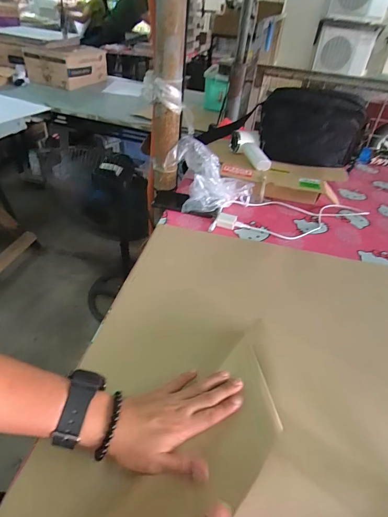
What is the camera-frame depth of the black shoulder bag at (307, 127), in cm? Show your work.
Edge pixels: (259, 126), (366, 126)
Actual size across the view ≈ 28.3 cm
Size in pixels = 366 − 259 = 107 px
Focal length ≈ 310 px
Distance from the camera = focal length × actual size / size in pixels = 310 × 28.3 / 107 = 82.0 cm
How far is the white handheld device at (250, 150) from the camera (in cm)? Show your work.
Edge pixels: (239, 130), (258, 171)
Actual size across the view ≈ 12.5 cm
Size in pixels = √((258 − 239)² + (171 − 130)²) = 45 px
Distance from the camera = focal length × actual size / size in pixels = 310 × 12.5 / 45 = 86.1 cm
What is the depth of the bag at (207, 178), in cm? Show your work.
Edge pixels: (177, 141), (248, 201)
Actual size across the view ≈ 22.7 cm
Size in pixels = √((248 − 177)² + (201 − 141)²) = 93 px
Distance from the camera = focal length × actual size / size in pixels = 310 × 22.7 / 93 = 75.7 cm
